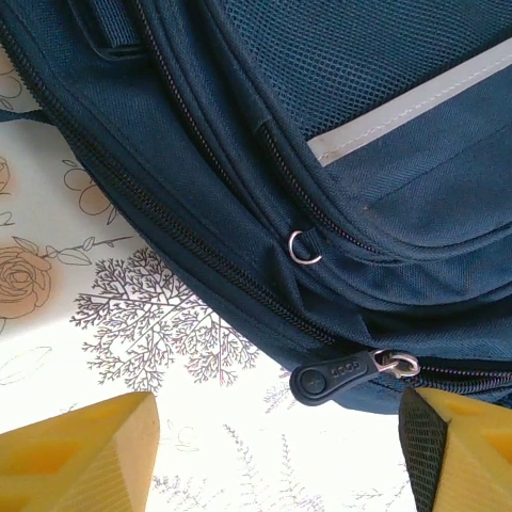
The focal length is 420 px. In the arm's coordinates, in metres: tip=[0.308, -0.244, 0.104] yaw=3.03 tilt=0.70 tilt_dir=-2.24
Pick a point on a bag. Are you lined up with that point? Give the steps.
Bag: at (373, 178)
Spot straight below the gripper: (196, 364)
Gap right in the picture ≈ 0.044 m
Gap up in the picture ≈ 0.064 m
Picture right, in the arm's axes = (cos(yaw), sin(yaw)) = (cos(3.03), sin(3.03)) = (-0.994, 0.111)
Picture up, in the arm's axes = (-sin(yaw), cos(yaw)) = (-0.111, -0.994)
Move = gap right × picture right + gap up × picture up = 0.044 × (-0.994, 0.111) + 0.064 × (-0.111, -0.994) = (-0.051, -0.059) m
Goal = tip + move = (0.308, -0.244) + (-0.051, -0.059) = (0.257, -0.303) m
Length of the move = √((-0.051)² + (-0.059)²) = 0.078 m
Lined up (within 0.02 m)? 0.078 ≥ 0.02, so no
